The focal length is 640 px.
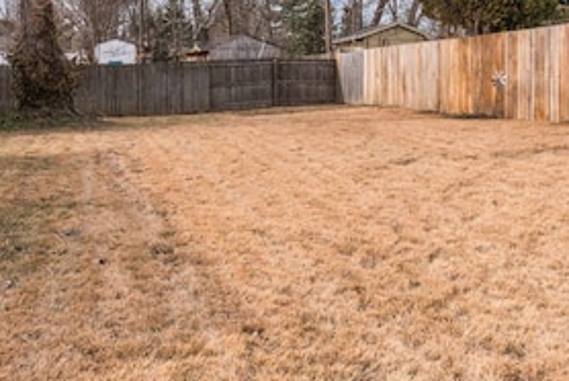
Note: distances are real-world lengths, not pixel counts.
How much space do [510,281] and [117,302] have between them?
1.90m

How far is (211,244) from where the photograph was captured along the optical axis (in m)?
4.02

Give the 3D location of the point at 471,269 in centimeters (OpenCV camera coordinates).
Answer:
(99, 40, 340)

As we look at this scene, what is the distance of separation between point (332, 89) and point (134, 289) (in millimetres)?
16613

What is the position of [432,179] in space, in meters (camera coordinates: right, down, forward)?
(1.36, -0.12, 5.75)

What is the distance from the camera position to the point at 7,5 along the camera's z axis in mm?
30602

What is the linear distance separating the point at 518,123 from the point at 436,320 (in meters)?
8.01

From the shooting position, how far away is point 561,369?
2.33 metres

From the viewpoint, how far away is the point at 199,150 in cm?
850

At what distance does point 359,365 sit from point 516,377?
21.7 inches

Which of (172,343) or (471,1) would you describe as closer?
(172,343)

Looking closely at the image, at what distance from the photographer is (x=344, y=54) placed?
61.9ft

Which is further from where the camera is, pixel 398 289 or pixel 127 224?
pixel 127 224

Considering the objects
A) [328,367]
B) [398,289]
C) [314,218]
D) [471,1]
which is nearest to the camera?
[328,367]

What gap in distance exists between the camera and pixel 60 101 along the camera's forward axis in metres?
13.0

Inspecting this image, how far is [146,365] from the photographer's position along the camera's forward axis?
2472 millimetres

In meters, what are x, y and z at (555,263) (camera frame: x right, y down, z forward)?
(1.47, 0.38, 3.45)

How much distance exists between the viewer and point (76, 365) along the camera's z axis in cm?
248

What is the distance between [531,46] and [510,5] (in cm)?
226

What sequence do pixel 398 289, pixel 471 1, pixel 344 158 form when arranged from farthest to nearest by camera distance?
pixel 471 1 > pixel 344 158 > pixel 398 289

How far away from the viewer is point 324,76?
19.2 meters

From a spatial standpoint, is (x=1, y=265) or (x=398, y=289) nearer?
(x=398, y=289)

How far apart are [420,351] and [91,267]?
6.43ft
